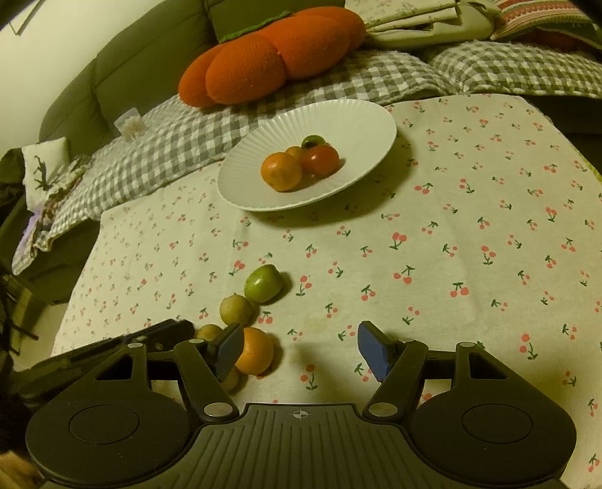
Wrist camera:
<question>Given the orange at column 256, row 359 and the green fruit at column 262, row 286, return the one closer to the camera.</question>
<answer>the orange</answer>
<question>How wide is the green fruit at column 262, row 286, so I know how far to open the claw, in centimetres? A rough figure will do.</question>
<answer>3 cm</answer>
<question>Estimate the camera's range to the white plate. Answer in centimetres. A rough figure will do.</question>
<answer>30 cm</answer>
